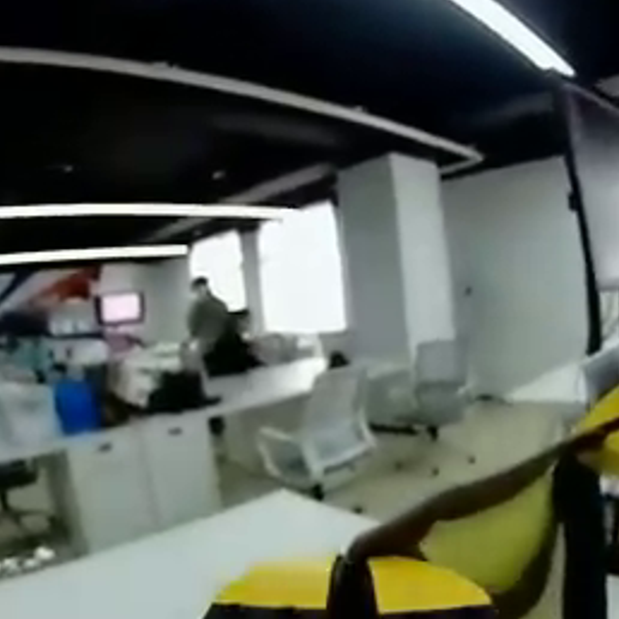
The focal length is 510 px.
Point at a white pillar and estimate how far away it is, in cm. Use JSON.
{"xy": [387, 195], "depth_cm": 450.6}
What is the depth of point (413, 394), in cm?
391.0
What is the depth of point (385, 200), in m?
4.545
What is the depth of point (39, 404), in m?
2.158
